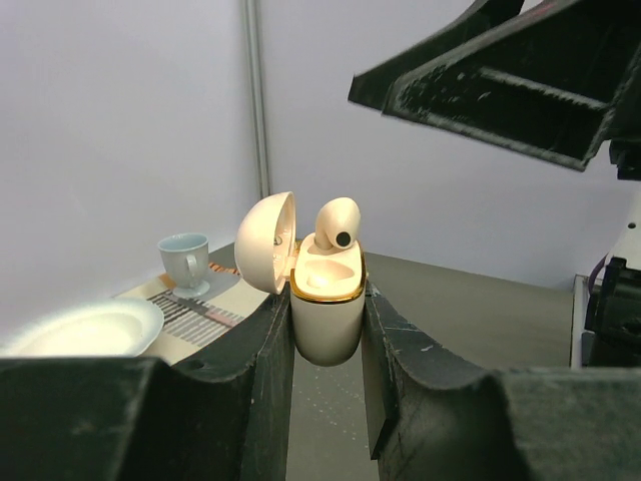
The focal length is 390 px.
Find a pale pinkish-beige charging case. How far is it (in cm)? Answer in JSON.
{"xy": [328, 280], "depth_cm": 12.0}
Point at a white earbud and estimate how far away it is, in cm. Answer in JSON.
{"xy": [339, 215], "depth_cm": 13.2}
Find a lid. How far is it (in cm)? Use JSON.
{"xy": [265, 239], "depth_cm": 11.1}
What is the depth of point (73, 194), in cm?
64.8
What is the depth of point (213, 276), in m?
0.76
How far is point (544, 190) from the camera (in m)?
0.70
